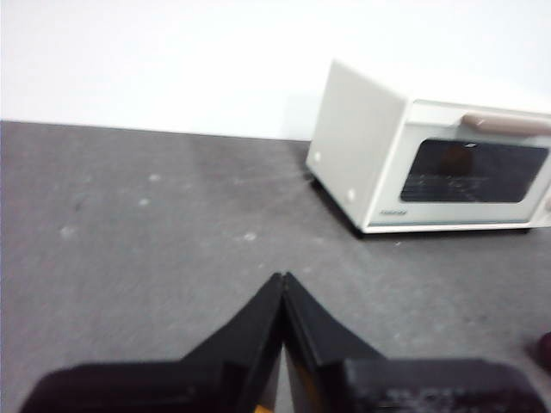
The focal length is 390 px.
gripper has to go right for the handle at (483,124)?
Yes
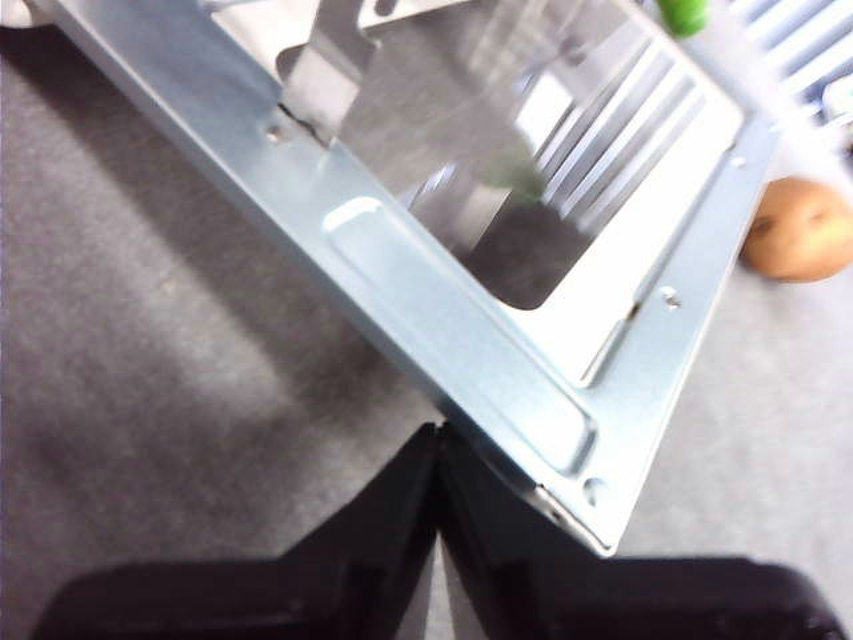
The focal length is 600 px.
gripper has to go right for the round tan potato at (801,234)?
Yes
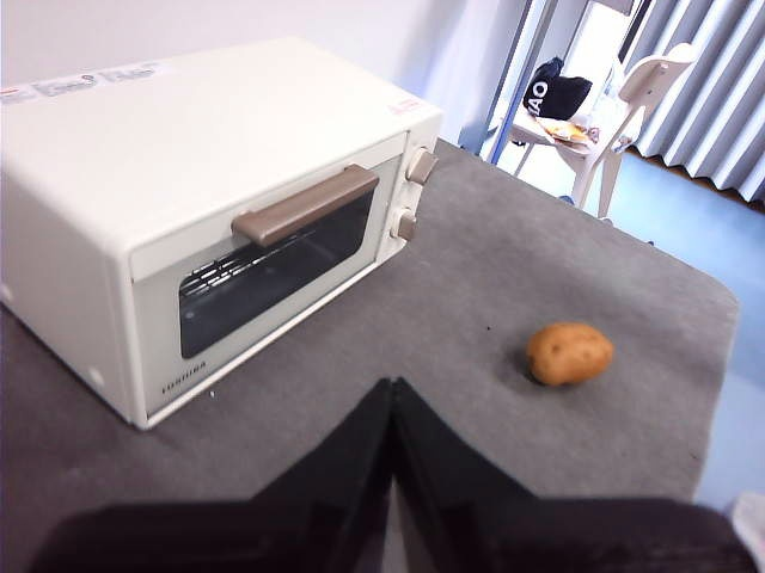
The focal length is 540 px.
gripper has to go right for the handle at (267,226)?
No
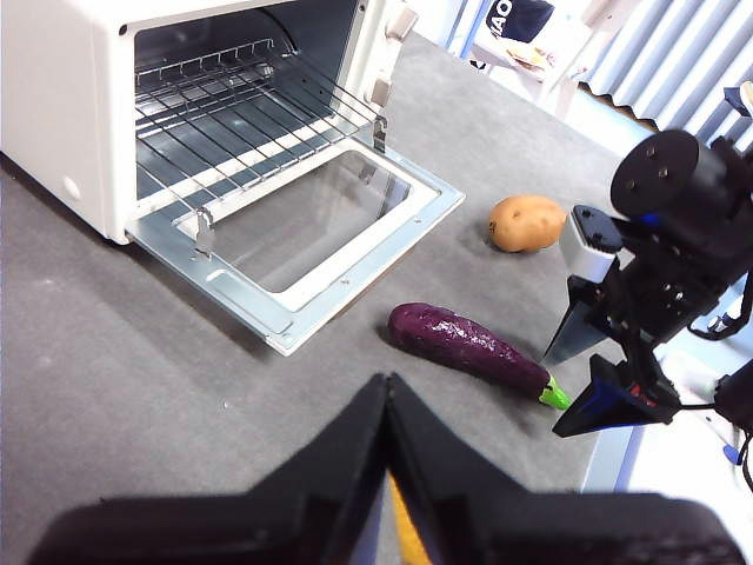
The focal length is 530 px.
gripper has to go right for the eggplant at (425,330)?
Yes
